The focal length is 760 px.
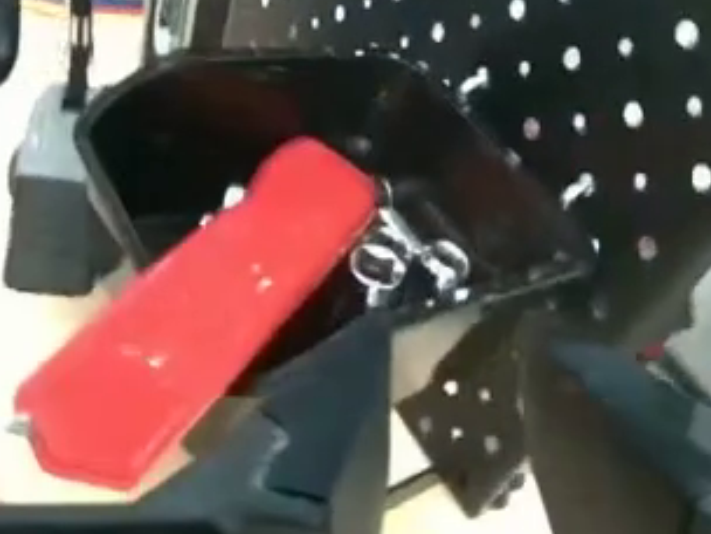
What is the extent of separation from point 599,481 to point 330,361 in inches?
1.23

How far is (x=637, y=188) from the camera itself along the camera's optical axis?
20.0cm

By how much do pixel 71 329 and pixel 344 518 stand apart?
0.288 meters

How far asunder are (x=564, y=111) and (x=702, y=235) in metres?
0.054

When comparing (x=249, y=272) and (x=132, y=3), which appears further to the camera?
(x=132, y=3)

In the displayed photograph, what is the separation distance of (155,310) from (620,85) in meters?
0.131

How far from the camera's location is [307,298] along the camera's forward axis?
195mm

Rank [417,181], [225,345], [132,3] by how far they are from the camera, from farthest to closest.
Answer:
[132,3]
[417,181]
[225,345]

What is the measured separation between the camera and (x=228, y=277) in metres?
0.178

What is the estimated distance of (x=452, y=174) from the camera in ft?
0.776

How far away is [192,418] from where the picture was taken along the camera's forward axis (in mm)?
156

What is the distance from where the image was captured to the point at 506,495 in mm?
300

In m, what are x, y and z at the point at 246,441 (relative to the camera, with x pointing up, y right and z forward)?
(-0.015, -0.010, 0.070)

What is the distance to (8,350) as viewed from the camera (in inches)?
12.43

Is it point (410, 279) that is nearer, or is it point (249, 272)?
point (249, 272)

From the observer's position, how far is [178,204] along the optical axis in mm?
228

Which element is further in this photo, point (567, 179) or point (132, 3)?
point (132, 3)

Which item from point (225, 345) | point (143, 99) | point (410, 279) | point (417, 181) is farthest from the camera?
point (417, 181)

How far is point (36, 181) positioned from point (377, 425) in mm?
186

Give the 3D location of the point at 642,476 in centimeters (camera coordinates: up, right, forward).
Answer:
(-1.8, 2.5, 6.6)

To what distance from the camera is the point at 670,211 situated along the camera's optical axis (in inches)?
7.62

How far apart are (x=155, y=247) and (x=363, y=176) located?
0.205ft

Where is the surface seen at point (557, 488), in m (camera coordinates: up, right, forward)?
(-0.026, 0.024, 0.089)
